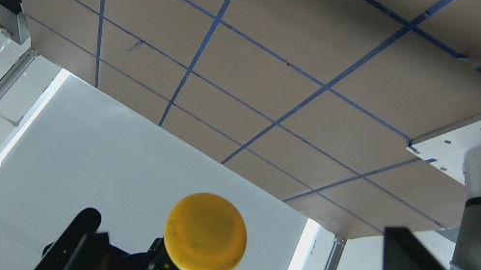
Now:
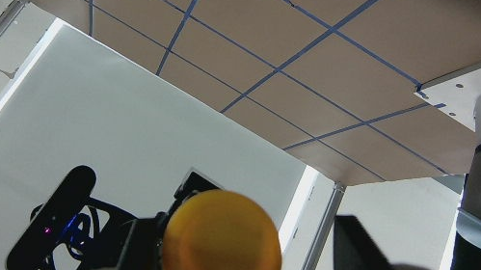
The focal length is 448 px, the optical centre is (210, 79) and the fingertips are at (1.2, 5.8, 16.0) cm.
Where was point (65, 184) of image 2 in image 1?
[73, 224]
